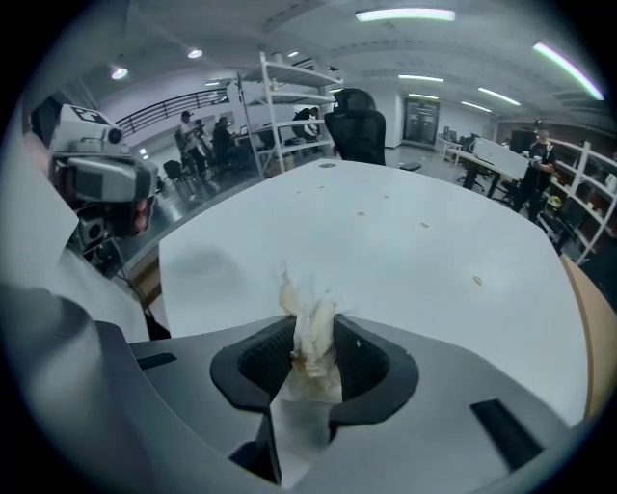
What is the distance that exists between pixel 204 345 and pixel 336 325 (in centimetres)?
12.5

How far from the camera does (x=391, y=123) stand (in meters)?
4.115

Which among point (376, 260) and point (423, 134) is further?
point (423, 134)

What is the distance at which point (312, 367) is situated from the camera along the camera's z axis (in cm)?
8.9

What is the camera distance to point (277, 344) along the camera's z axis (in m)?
0.078

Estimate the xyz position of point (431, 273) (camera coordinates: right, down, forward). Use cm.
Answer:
(12.4, 3.0, 13.0)

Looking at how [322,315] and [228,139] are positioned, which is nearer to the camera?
[322,315]

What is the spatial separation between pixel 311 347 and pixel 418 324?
0.090 m

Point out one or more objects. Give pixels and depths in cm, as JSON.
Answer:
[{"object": "tissue", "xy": [309, 314], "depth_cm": 10.8}]

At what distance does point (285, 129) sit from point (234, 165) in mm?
1377

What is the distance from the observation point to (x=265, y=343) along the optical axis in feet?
0.226

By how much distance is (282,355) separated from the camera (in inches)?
3.25

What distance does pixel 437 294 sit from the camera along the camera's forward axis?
0.370ft

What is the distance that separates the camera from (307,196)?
28.4cm

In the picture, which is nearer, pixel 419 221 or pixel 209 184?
pixel 419 221

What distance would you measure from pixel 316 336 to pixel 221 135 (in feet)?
12.667

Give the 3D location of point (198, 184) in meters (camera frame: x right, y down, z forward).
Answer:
(-2.603, -1.349, 2.575)

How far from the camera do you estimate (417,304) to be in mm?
111
